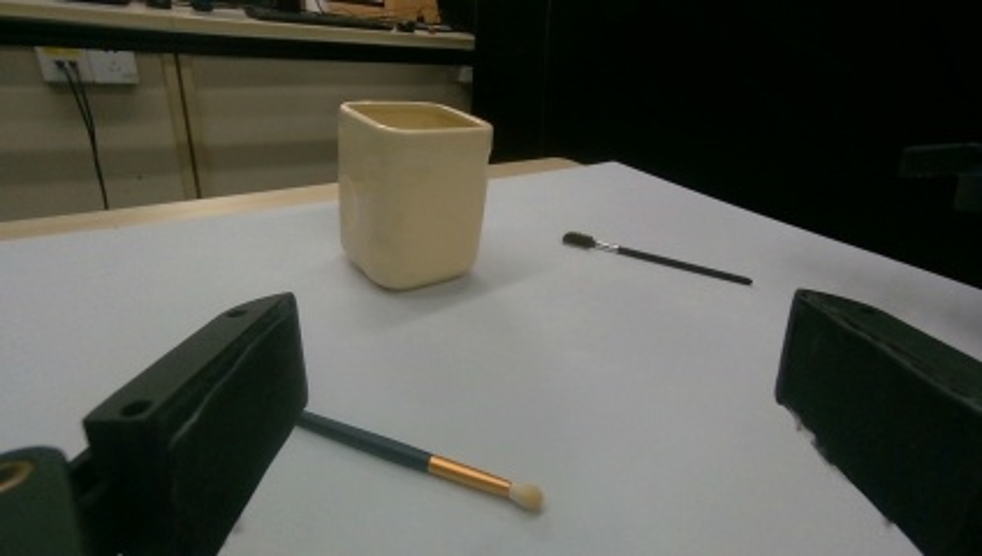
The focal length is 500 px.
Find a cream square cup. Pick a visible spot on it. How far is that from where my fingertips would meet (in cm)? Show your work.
Where the fingertips would meet: pixel (537, 307), depth ≈ 11.2 cm
Cream square cup: pixel (413, 144), depth ≈ 28.7 cm
Ahead = object depth - fingertip depth = 28.7 - 11.2 = 17.5 cm
Right of the fingertips ≈ -5.4 cm
Down from the fingertips ≈ -8.3 cm
Total distance = sqrt(ahead^2 + right^2 + down^2) = sqrt(17.5^2 + (-5.4)^2 + (-8.3)^2) = 20.1 cm
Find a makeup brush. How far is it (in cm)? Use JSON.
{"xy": [360, 439], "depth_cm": 22.0}
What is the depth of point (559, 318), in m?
0.336
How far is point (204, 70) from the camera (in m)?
1.290
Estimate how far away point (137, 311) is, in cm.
28.6
